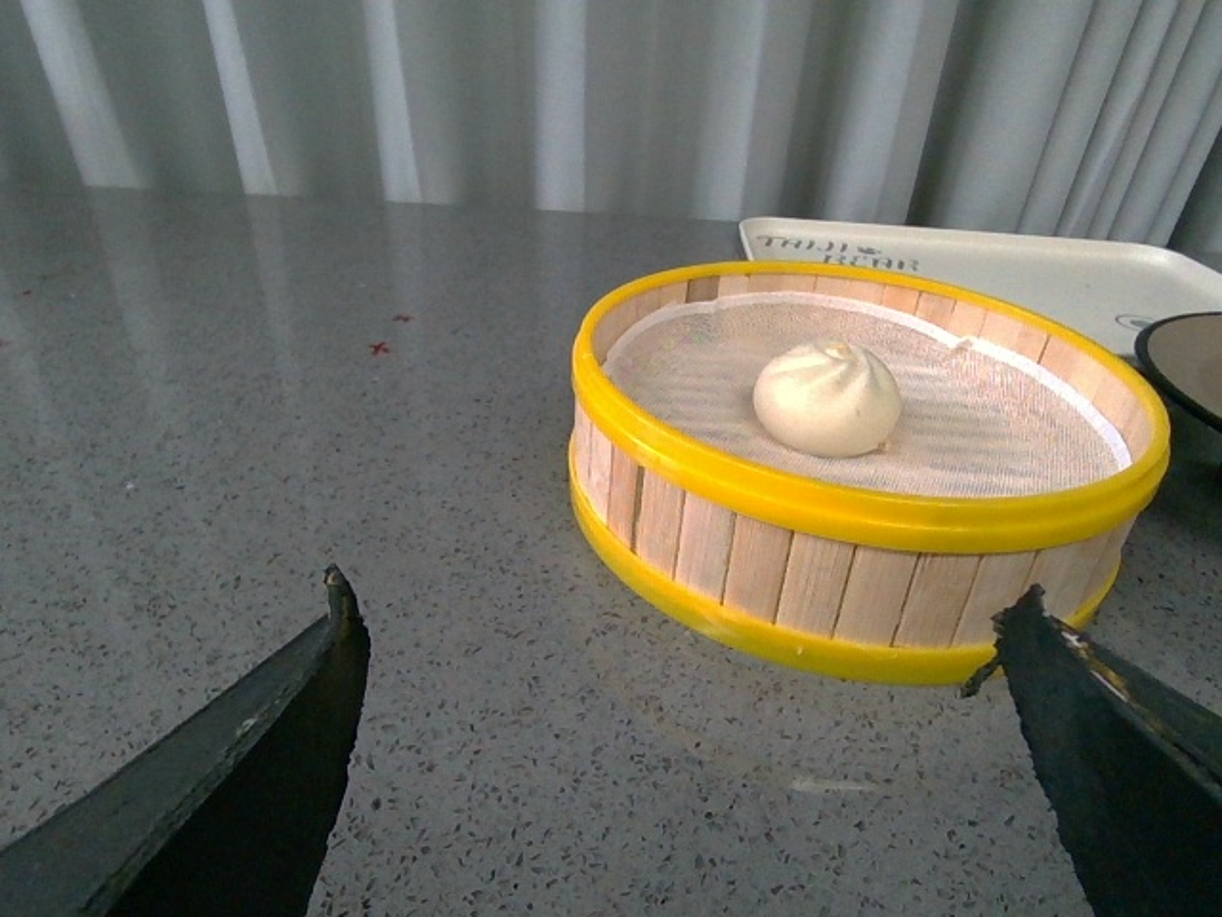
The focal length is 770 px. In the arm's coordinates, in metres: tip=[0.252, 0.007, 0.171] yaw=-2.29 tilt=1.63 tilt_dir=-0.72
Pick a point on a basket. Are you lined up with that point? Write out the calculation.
Basket: pixel (858, 574)
Going straight down, the gripper lands: below the picture
Error right in the picture: about 0.063 m
Error up in the picture: about 0.099 m
Picture right, in the arm's axes = (cos(yaw), sin(yaw)) = (cos(-2.29), sin(-2.29)) = (-0.659, -0.752)
Picture up, in the arm's axes = (-sin(yaw), cos(yaw)) = (0.752, -0.659)
Move = error right * picture right + error up * picture up = 0.063 * (-0.659, -0.752) + 0.099 * (0.752, -0.659) = (0.033, -0.113) m
New position = tip + move = (0.252, 0.007) + (0.033, -0.113) = (0.285, -0.106) m
Length of the move = sqrt(0.033^2 + (-0.113)^2) = 0.118 m
Lined up (within 0.02 m)? 0.118 >= 0.02, so no
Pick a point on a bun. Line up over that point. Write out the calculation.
Bun: pixel (827, 398)
Going straight down, the gripper lands: below the picture
Error right in the picture: about 0.075 m
Error up in the picture: about 0.189 m
Picture right, in the arm's axes = (cos(yaw), sin(yaw)) = (cos(-2.29), sin(-2.29)) = (-0.659, -0.752)
Picture up, in the arm's axes = (-sin(yaw), cos(yaw)) = (0.752, -0.659)
Move = error right * picture right + error up * picture up = 0.075 * (-0.659, -0.752) + 0.189 * (0.752, -0.659) = (0.093, -0.181) m
New position = tip + move = (0.252, 0.007) + (0.093, -0.181) = (0.345, -0.174) m
Length of the move = sqrt(0.093^2 + (-0.181)^2) = 0.203 m
Already lined up (within 0.02 m)? 0.203 >= 0.02, so no
